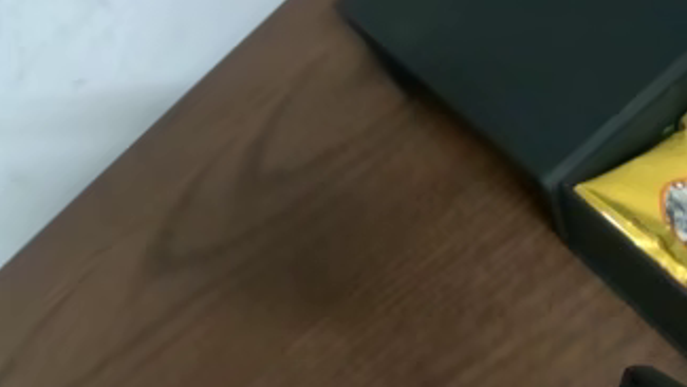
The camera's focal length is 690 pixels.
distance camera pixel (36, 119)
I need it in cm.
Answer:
Pixel (36, 119) sits 48.5 centimeters from the camera.
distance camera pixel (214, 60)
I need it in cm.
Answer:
The distance from the camera to pixel (214, 60) is 55.0 centimeters.
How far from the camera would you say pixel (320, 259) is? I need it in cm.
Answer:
Measured from the camera, pixel (320, 259) is 42.7 centimeters away.
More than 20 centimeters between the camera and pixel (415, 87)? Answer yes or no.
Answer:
yes
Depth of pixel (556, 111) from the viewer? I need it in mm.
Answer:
From the viewpoint of this photo, pixel (556, 111) is 323 millimeters away.
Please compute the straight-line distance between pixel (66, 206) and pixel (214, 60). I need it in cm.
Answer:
Straight-line distance, pixel (66, 206) to pixel (214, 60): 17.1 centimeters.
